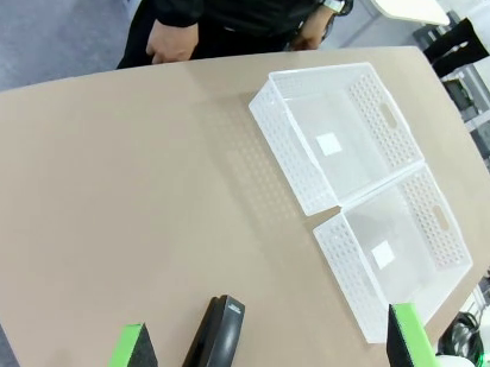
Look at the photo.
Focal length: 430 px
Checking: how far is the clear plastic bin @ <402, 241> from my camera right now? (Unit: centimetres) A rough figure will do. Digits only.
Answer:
73
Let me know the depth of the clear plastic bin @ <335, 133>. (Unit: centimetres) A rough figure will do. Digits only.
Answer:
73
